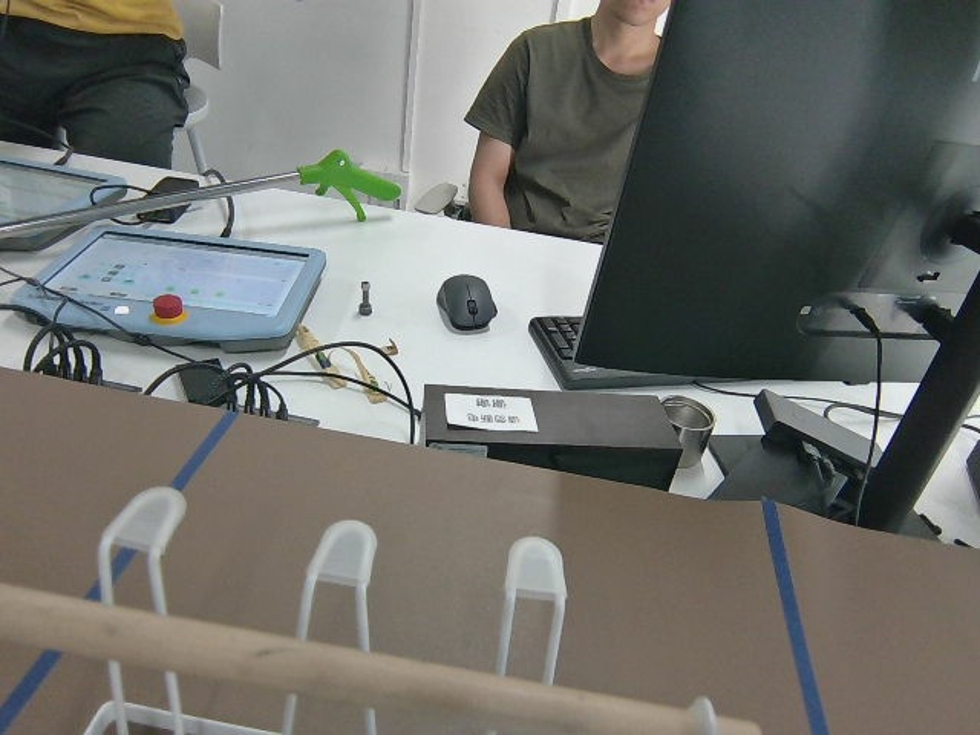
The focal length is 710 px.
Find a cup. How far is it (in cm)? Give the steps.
Position in the image: (692, 420)
Opposite edges: (684, 396), (701, 458)
Size in pixels = sqrt((701 - 684)^2 + (458 - 396)^2) = 64 px
Real size: about 6.4 cm
Depth = focal length * real size / size in pixels = 710 * 6.4 / 64 = 71.0 cm
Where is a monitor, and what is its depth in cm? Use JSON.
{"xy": [804, 167], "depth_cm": 49.2}
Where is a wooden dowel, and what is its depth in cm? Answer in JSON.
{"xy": [86, 628], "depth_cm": 18.3}
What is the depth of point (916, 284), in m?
0.57
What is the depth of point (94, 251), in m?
0.86
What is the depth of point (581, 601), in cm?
42.6
